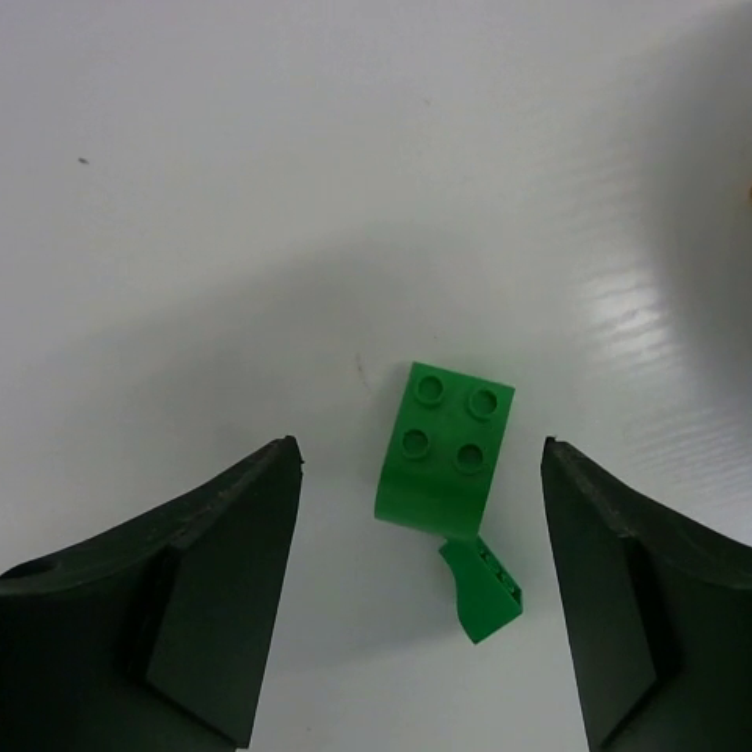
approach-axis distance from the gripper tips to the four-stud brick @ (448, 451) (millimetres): 13
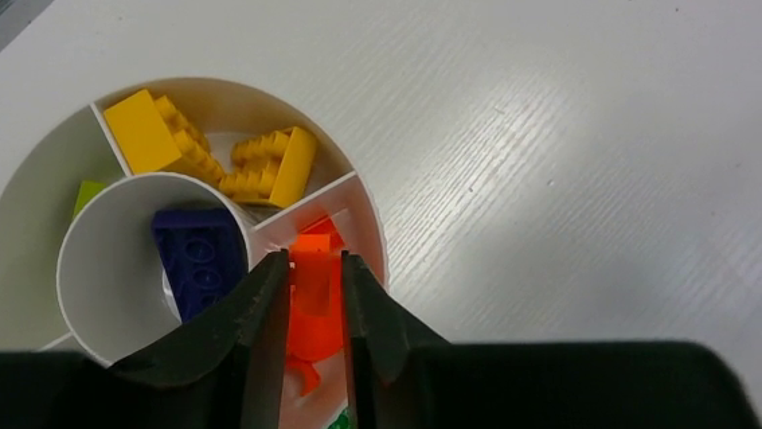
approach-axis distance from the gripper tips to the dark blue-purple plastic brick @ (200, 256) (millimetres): 40
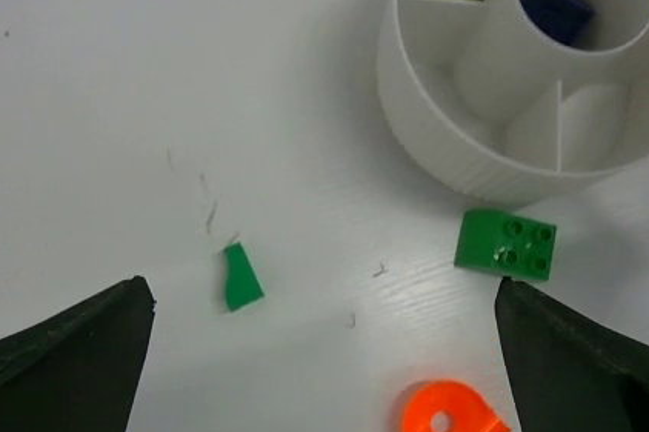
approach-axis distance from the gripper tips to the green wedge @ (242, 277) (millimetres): 97
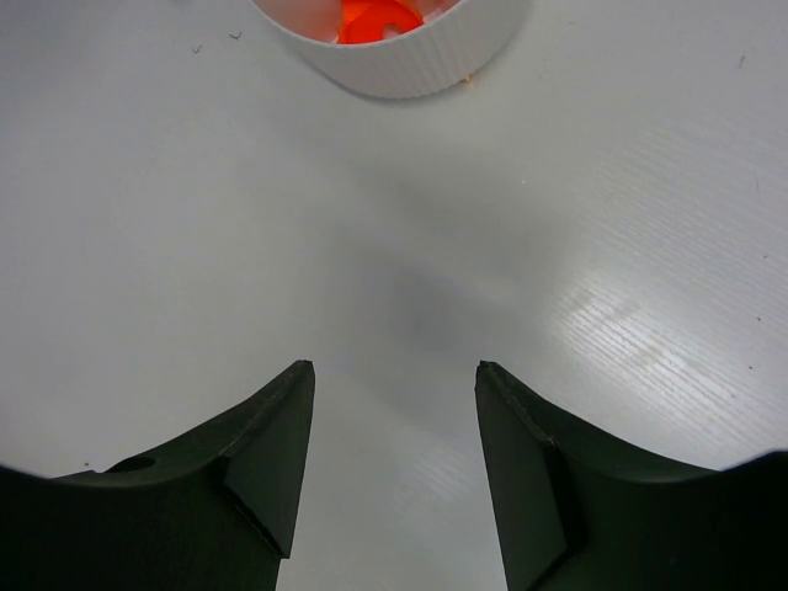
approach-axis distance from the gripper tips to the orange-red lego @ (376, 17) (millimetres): 199
